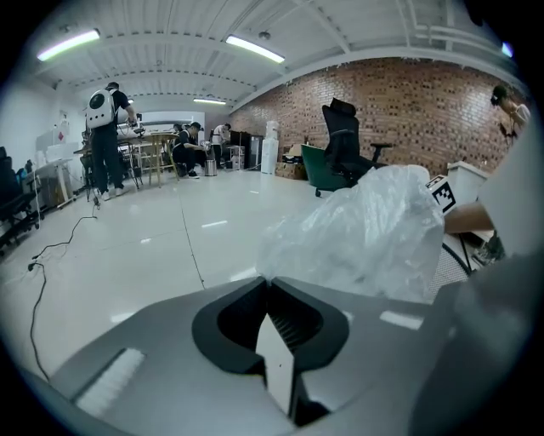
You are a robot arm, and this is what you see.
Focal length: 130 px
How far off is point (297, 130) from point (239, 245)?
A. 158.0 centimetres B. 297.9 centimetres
B

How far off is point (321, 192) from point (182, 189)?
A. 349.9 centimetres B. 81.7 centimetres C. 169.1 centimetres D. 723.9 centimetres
C

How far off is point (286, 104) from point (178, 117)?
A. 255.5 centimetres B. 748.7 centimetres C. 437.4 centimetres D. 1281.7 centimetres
C

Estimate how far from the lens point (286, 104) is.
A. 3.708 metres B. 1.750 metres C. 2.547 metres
C

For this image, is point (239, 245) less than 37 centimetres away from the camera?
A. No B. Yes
A

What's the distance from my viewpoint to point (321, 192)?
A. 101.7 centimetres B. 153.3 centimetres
B

